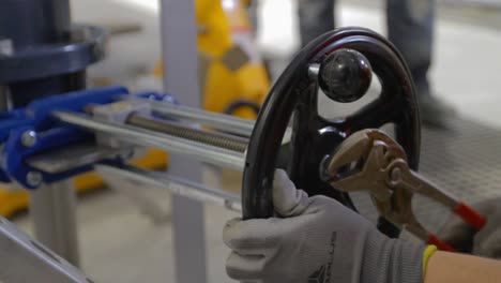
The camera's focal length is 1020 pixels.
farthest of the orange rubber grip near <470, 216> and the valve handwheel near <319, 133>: orange rubber grip
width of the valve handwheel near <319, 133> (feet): 0.7
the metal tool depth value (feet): 3.7
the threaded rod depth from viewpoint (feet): 4.0
